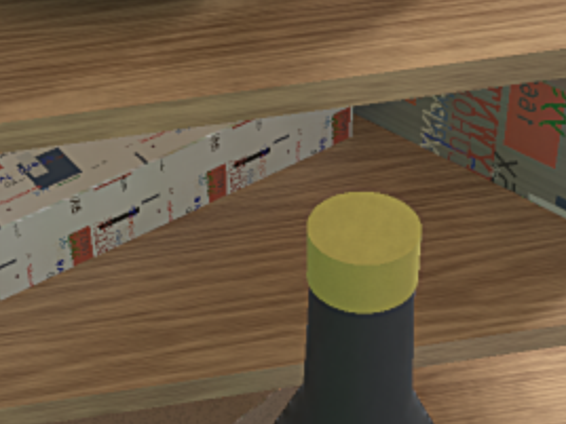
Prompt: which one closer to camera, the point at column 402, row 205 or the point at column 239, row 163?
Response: The point at column 402, row 205.

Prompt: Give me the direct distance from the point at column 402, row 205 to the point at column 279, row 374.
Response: 7.3 inches.

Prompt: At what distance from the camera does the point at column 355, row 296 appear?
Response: 14.3 inches.

